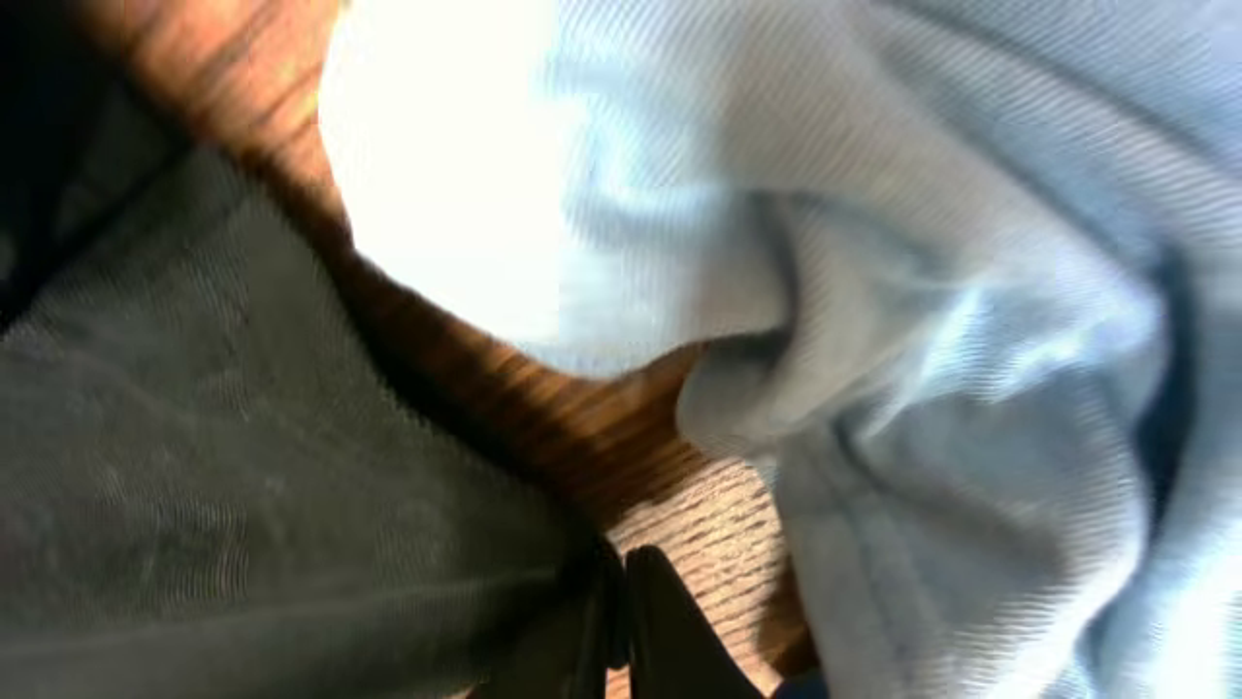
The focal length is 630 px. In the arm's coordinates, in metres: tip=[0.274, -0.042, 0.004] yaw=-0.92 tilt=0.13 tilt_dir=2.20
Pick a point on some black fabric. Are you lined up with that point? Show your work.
Black fabric: at (233, 486)
Where the gripper would land: (625, 516)
Gap right in the image ≈ -0.068 m
Gap up in the image ≈ 0.004 m
Image right, in the arm's axes = (cos(yaw), sin(yaw)) = (cos(-0.92), sin(-0.92)) = (0.606, -0.796)
Image up, in the arm's axes = (-sin(yaw), cos(yaw)) = (0.796, 0.606)
Move = gap right × image right + gap up × image up = -0.068 × (0.606, -0.796) + 0.004 × (0.796, 0.606) = (-0.038, 0.057) m
Target = tip + move = (0.274, -0.042) + (-0.038, 0.057) = (0.236, 0.015) m
Length of the move = √((-0.038)² + 0.057²) = 0.069 m
Lined up (within 0.02 m)? 0.069 ≥ 0.02, so no
